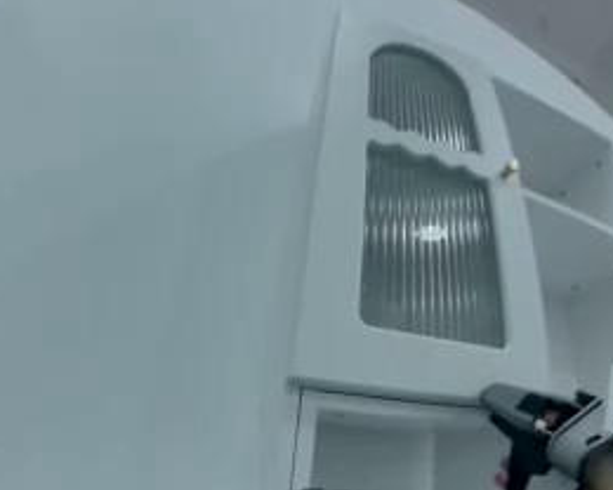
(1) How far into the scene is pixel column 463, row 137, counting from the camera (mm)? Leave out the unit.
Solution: 501
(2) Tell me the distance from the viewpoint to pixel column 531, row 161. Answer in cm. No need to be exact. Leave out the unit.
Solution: 79
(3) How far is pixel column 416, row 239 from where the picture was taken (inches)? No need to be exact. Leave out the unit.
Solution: 15
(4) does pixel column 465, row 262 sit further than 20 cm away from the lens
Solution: Yes.
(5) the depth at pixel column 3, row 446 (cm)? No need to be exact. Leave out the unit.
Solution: 38
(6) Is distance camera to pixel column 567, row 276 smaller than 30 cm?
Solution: No.
